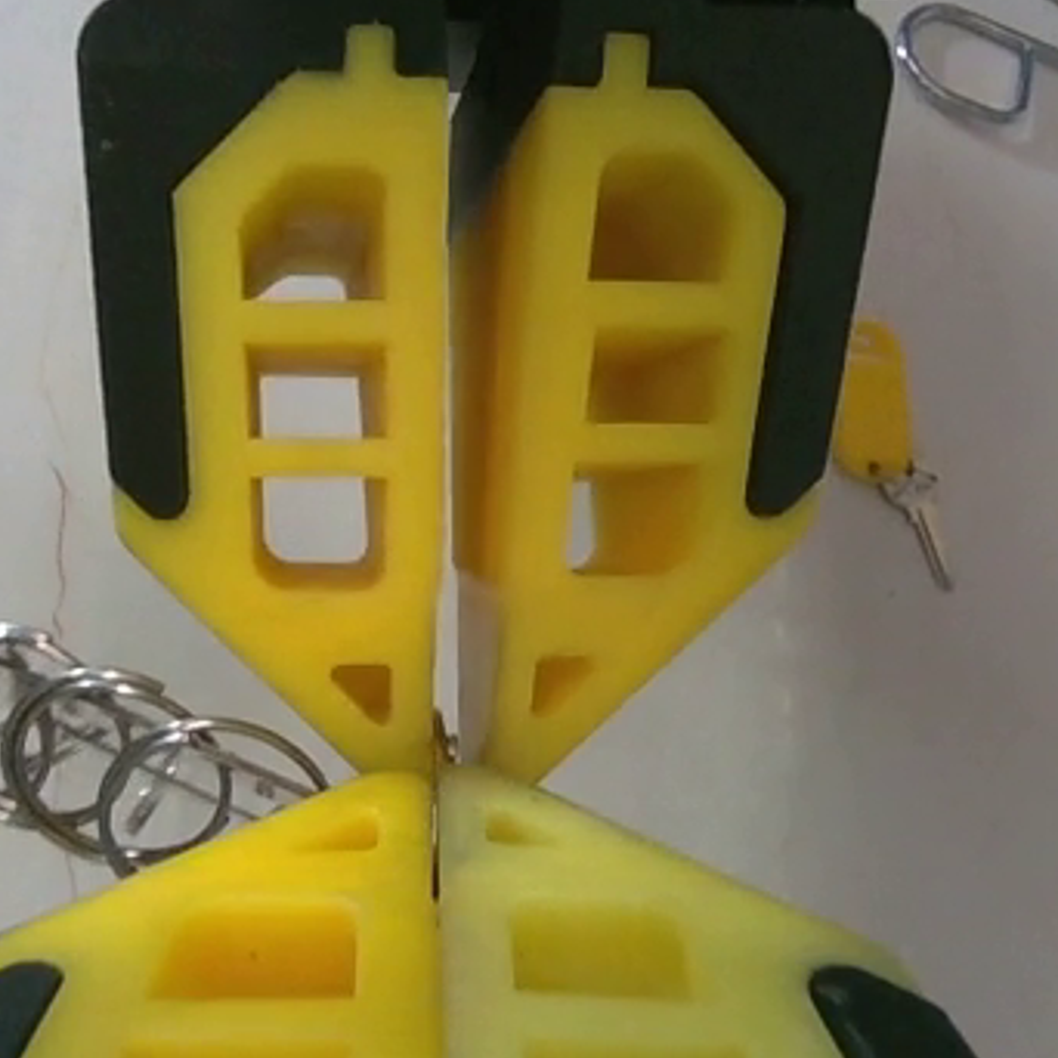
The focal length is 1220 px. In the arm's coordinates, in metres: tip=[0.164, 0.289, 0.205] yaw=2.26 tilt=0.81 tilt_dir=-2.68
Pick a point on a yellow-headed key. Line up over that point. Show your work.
Yellow-headed key: pixel (873, 412)
Where the gripper would land: (228, 801)
Gap right in the image ≈ 0.168 m
Gap up in the image ≈ 0.103 m
Image right, in the arm's axes = (cos(yaw), sin(yaw)) = (cos(2.26), sin(2.26)) = (-0.636, 0.772)
Image up, in the arm's axes = (-sin(yaw), cos(yaw)) = (-0.772, -0.636)
Move = gap right * image right + gap up * image up = 0.168 * (-0.636, 0.772) + 0.103 * (-0.772, -0.636) = (-0.186, 0.064) m
New position = tip + move = (0.164, 0.289) + (-0.186, 0.064) = (-0.022, 0.353) m
Distance to move = sqrt((-0.186)^2 + 0.064^2) = 0.197 m
Lined up before the move (within 0.02 m)? 0.197 >= 0.02, so no
